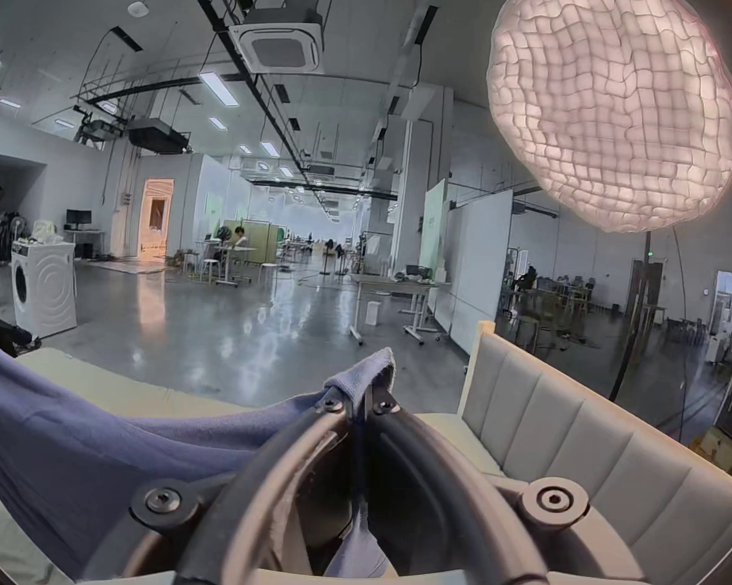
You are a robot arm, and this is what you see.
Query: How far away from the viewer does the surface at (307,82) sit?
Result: 502.4cm
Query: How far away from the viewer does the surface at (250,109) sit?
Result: 538.2cm
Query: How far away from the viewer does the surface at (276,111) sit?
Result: 559.1cm
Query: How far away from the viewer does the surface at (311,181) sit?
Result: 691.5cm
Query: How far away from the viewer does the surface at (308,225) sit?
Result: 701.0cm
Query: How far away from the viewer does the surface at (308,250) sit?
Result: 679.1cm
